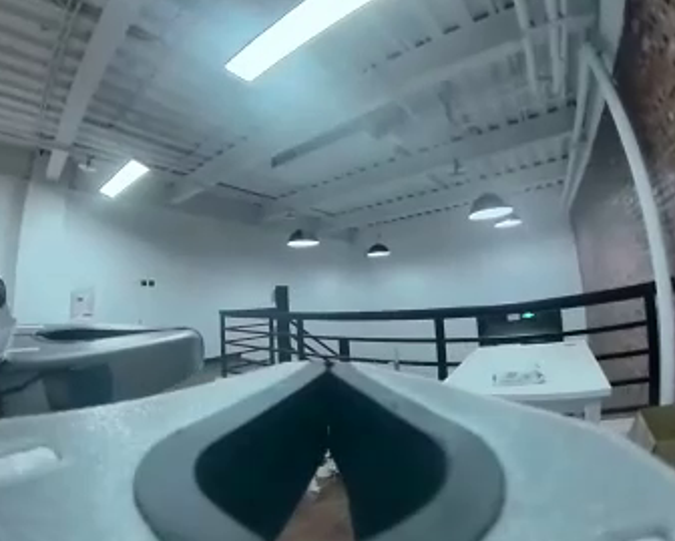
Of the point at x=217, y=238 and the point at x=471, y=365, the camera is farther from the point at x=217, y=238.
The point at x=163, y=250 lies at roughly 438 cm from the camera.
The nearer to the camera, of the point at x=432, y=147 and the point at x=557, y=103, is the point at x=557, y=103.
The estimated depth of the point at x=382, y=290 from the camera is 750 cm.
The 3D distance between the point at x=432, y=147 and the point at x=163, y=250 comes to 434 cm.
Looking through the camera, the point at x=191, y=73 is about 205 cm away.
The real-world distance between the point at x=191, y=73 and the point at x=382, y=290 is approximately 632 cm.
